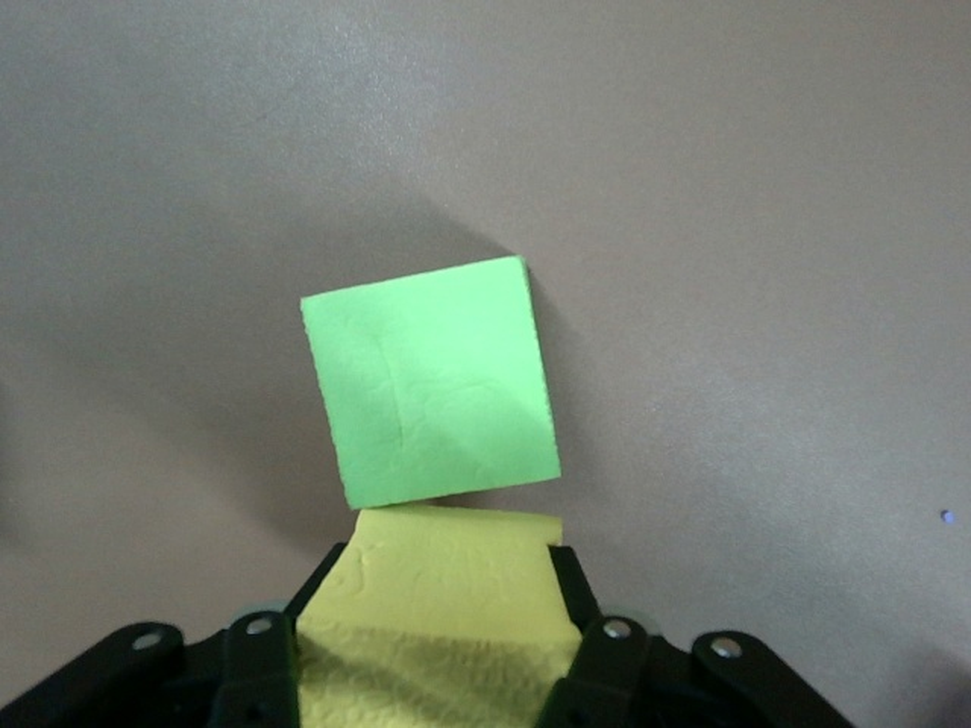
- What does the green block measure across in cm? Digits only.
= 5.9
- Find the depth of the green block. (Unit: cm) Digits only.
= 15.6
